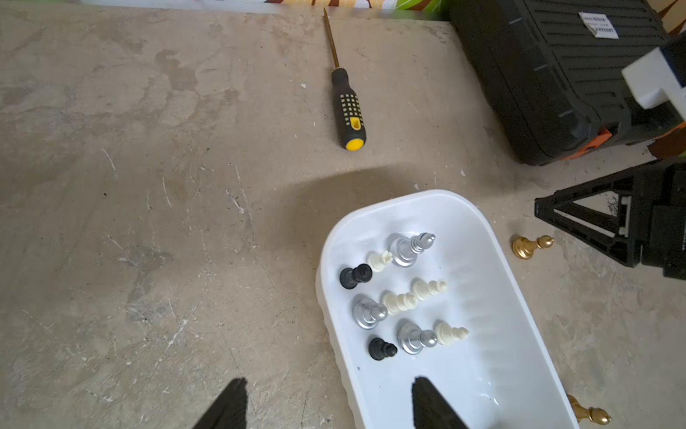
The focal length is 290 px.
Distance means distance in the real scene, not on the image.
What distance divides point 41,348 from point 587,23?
67.5cm

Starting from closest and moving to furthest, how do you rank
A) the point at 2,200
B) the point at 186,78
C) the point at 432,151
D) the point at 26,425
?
the point at 26,425 → the point at 2,200 → the point at 186,78 → the point at 432,151

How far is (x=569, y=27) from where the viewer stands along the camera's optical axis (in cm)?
40.9

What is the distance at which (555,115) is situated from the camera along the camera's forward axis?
1.144 feet

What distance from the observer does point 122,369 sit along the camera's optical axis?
7.86 inches

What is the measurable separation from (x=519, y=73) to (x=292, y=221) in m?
0.325

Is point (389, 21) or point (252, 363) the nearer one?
point (252, 363)

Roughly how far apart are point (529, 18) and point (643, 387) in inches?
17.11

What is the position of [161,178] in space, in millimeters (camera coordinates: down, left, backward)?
(-29, 158, -252)

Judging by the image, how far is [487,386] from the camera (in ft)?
0.915

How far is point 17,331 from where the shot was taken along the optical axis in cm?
18.8

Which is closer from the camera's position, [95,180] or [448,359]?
[95,180]

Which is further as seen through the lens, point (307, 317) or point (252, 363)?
point (307, 317)

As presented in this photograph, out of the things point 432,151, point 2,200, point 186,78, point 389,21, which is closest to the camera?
point 2,200

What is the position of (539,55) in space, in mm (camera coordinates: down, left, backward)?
(-173, -230, -363)

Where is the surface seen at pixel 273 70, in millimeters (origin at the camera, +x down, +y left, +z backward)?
(-148, 77, -329)

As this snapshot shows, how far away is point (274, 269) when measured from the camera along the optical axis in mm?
256

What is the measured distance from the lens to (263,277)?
0.251 meters

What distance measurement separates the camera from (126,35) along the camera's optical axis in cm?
28.7

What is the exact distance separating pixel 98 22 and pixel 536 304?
1.742 ft

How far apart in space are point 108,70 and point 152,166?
0.100 metres

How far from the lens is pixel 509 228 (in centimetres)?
36.3

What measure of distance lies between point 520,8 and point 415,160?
0.741 ft
